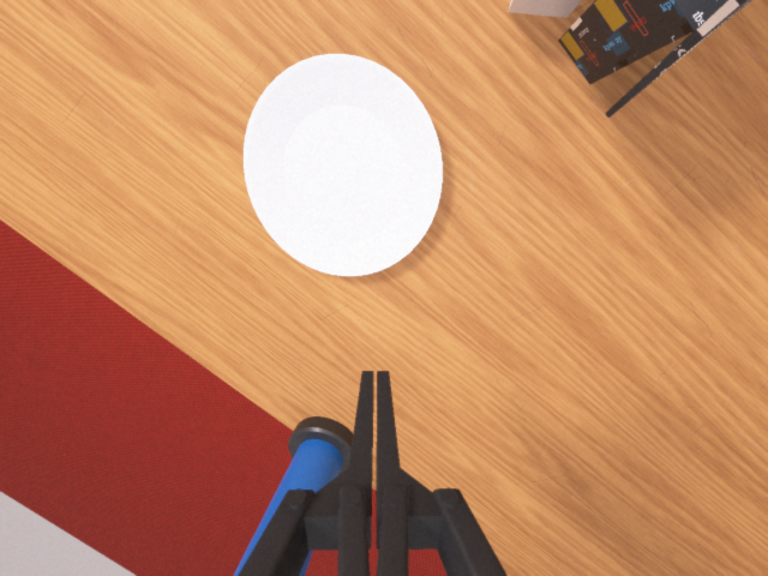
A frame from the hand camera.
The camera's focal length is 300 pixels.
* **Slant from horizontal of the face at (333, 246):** 23°
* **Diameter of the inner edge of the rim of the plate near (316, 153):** 0.165 m
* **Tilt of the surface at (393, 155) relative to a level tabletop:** 0°
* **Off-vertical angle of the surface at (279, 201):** 67°
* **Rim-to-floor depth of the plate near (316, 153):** 0.012 m
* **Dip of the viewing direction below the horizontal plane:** 64°
